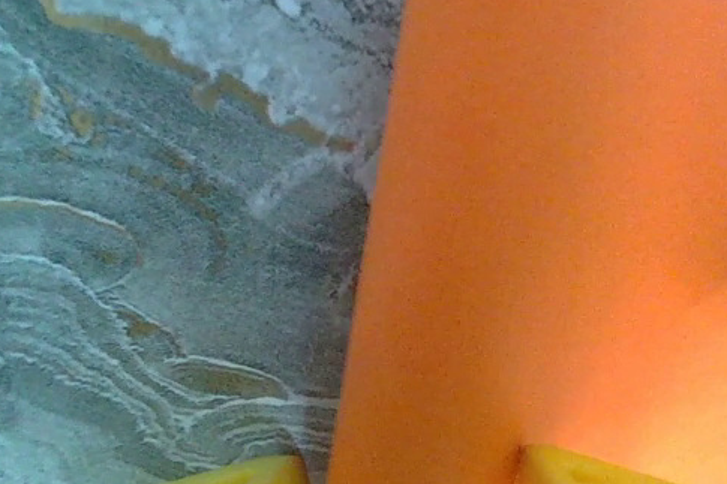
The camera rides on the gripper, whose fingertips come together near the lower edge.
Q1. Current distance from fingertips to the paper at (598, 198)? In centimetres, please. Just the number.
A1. 5.2

